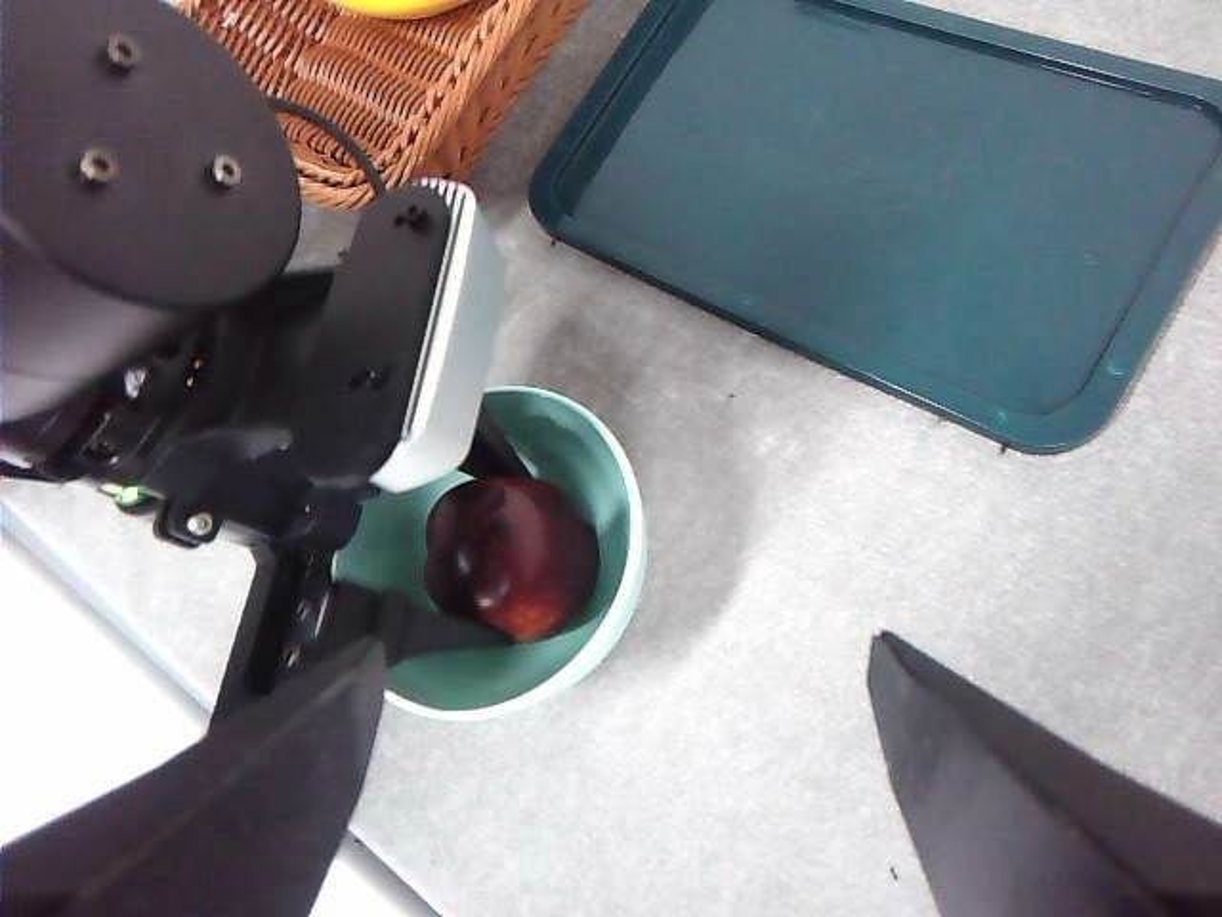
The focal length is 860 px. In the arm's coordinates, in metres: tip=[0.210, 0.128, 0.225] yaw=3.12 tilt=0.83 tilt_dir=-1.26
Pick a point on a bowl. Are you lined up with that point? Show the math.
Bowl: pixel (608, 503)
Spot straight below the gripper: (815, 760)
Error right in the image: about -0.069 m
Error up in the image: about 0.092 m
Image right, in the arm's axes = (cos(yaw), sin(yaw)) = (cos(3.12), sin(3.12)) = (-1.000, 0.022)
Image up, in the arm's axes = (-sin(yaw), cos(yaw)) = (-0.022, -1.000)
Move = error right * image right + error up * image up = -0.069 * (-1.000, 0.022) + 0.092 * (-0.022, -1.000) = (0.067, -0.094) m
Target = tip + move = (0.210, 0.128) + (0.067, -0.094) = (0.277, 0.034) m
Length of the move = sqrt(0.067^2 + (-0.094)^2) = 0.115 m
Lined up (within 0.02 m)? 0.115 >= 0.02, so no
